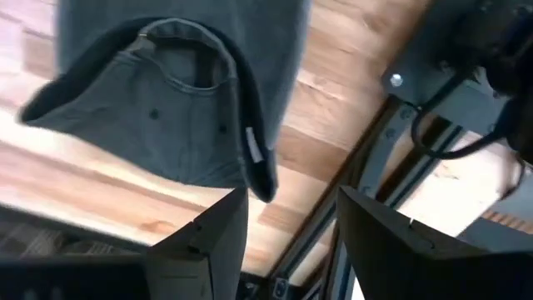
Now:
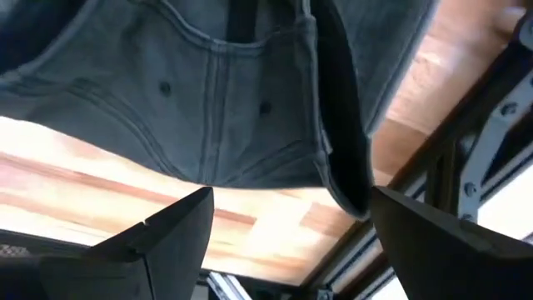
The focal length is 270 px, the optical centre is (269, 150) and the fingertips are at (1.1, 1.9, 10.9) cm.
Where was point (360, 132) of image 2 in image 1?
[263, 145]
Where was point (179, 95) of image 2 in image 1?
[163, 119]
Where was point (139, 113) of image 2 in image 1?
[137, 130]
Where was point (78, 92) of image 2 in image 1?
[99, 115]
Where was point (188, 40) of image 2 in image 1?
[167, 83]
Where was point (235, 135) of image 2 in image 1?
[202, 148]
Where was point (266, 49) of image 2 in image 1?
[219, 91]
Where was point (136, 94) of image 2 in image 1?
[136, 118]
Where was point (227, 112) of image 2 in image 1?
[193, 131]
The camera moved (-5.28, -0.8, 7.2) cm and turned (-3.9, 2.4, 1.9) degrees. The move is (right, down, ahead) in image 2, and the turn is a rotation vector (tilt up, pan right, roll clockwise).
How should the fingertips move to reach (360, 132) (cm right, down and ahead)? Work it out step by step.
Match in image 1: (263, 145)
Lens distortion: small
Corrected for the turn = (263, 145) rotated by (3.9, -2.4, -1.9) degrees = (251, 127)
Disparity in x = 251 - 360 = -109 px
Pixels from centre = 251 - 269 = -18 px
Depth = (focal length * move right - pixels from centre * move ahead) / disparity = (270 * (-5.28) - (-18) * 7.2) / (-109) = (-1425.6 - (-129.6)) / (-109) = -1296 / (-109) = 11.9 cm
Right of the camera = (x - centre x) * depth / focal length = (360 - 269) * 11.9 / 270 = 4.0 cm
Down from the camera = (y - centre y) * depth / focal length = (132 - 150) * 11.9 / 270 = -0.8 cm
From the fingertips = (right, down, depth) - fingertips = (4.0, -0.8, 11.9) - (1.1, 1.9, 10.9) = (2.9, -2.7, 1.0) cm
Between the fingers? no
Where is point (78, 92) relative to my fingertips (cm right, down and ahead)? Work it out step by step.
Match in image 1: (99, 115)
Lens distortion: small
Corrected for the turn = (99, 115) rotated by (3.9, -2.4, -1.9) degrees = (79, 101)
Disparity in y = 101 - 92 = 9 px, too small to triangulate
Estimated depth: about 14.6 cm
Right of the camera: about -10.5 cm
Down from the camera: about -3.2 cm
From the fingertips = (right, down, depth) - fingertips = (-10.5, -3.2, 14.6) - (1.1, 1.9, 10.9) = (-11.6, -5.1, 3.7) cm
Between the fingers? no
